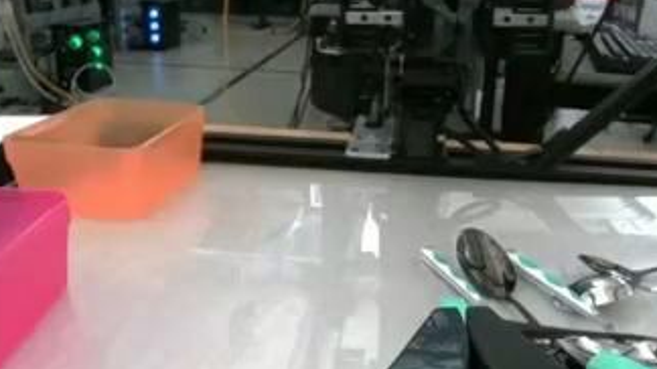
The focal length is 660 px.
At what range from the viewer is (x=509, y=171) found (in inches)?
27.07

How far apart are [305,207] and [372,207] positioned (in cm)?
6.1

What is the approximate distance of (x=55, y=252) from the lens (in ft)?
1.45

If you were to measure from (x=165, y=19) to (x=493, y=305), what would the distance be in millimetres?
4051

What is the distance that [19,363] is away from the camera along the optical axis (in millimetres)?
379

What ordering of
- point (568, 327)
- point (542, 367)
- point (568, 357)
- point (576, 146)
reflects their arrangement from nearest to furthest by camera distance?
point (542, 367) < point (568, 357) < point (568, 327) < point (576, 146)

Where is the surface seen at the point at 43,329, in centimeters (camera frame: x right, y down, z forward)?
(-17.2, 8.9, 41.2)

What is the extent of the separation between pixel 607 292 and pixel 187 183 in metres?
0.40

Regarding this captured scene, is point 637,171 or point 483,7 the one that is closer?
point 483,7

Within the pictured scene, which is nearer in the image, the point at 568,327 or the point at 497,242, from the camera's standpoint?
the point at 568,327

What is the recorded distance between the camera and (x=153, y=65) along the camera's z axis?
3992 millimetres

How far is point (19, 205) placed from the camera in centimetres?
47.7

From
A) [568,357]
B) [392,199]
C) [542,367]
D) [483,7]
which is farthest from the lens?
[392,199]

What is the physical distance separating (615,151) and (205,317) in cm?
54.5

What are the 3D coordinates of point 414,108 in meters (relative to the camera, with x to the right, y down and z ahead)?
(0.094, -0.080, 0.703)

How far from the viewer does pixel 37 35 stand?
149.68 inches

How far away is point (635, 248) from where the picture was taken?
0.52m

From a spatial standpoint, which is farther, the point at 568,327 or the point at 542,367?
the point at 568,327

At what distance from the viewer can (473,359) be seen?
0.274 feet

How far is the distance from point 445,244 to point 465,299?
0.284 ft

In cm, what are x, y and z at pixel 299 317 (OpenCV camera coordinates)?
(-1.8, 8.7, 42.7)

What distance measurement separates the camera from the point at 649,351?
14.72 inches

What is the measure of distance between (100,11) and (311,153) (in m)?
3.55
